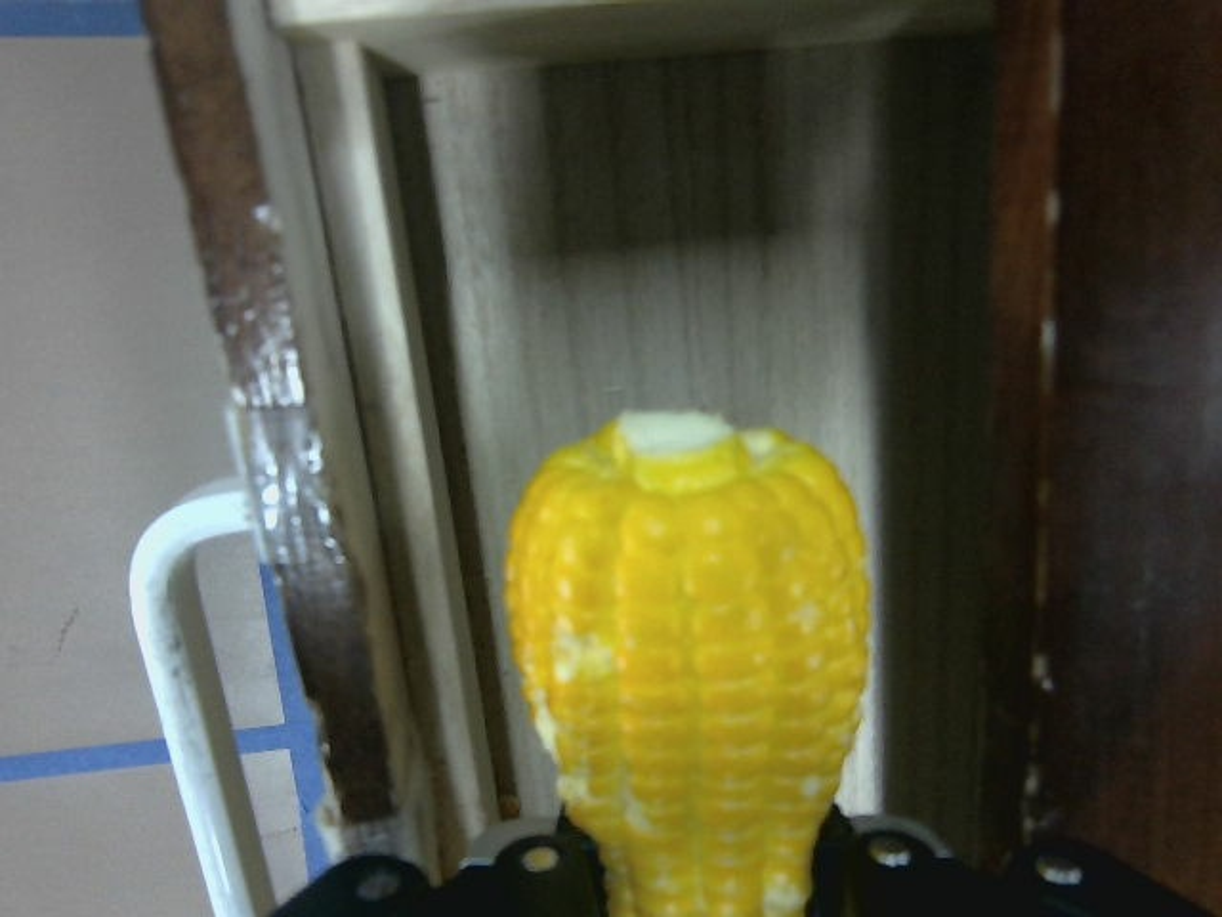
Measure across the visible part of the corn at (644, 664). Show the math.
Actual size ≈ 4.5 cm
Opposite edges: (516, 664), (869, 664)
Size in pixels = 869 − 516 = 353 px
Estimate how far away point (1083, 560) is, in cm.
11.6
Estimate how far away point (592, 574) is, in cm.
10.3
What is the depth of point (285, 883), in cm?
34.0
